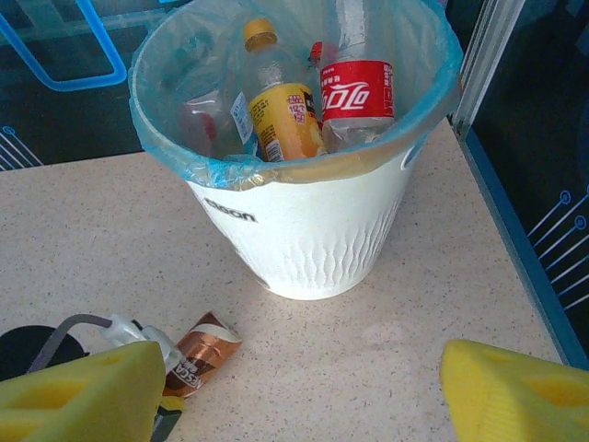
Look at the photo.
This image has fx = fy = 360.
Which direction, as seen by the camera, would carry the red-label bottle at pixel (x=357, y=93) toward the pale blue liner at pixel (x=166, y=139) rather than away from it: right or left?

Left

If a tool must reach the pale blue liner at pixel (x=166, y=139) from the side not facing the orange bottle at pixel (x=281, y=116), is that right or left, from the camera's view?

Left

